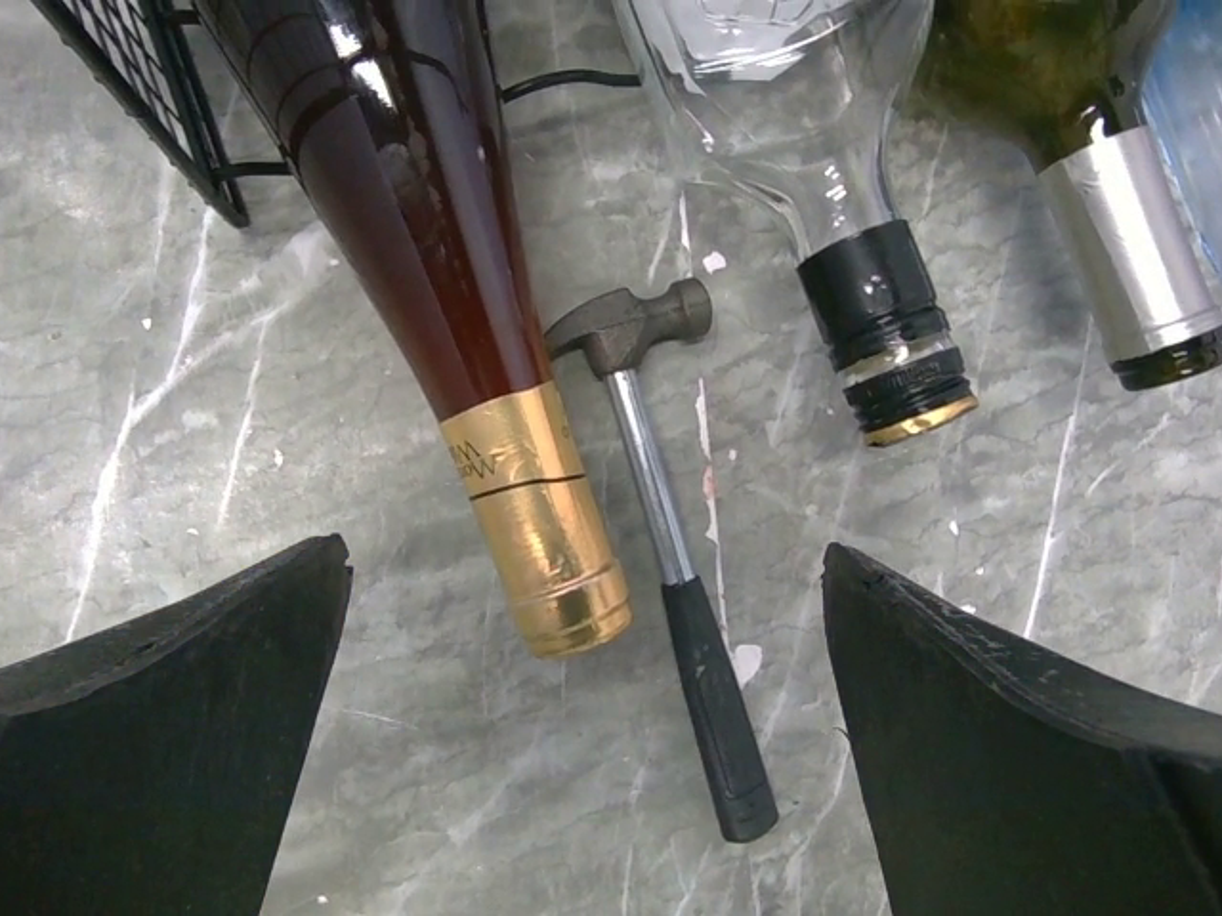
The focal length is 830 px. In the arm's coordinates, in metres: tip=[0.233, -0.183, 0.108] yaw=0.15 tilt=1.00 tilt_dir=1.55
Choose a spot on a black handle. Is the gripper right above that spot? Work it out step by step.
Black handle: at (728, 745)
Going straight down, the gripper lands at: (542, 555)
Gap right in the image ≈ 0.063 m
Gap up in the image ≈ -0.057 m
Image right, in the arm's axes = (cos(yaw), sin(yaw)) = (cos(0.15), sin(0.15)) = (0.989, 0.149)
Image up, in the arm's axes = (-sin(yaw), cos(yaw)) = (-0.149, 0.989)
Move = gap right * image right + gap up * image up = 0.063 * (0.989, 0.149) + (-0.057) * (-0.149, 0.989) = (0.071, -0.047) m
Target = tip + move = (0.233, -0.183) + (0.071, -0.047) = (0.304, -0.230) m
Distance to move = sqrt(0.071^2 + (-0.047)^2) = 0.085 m
Lined up (within 0.02 m)? 0.085 >= 0.02, so no
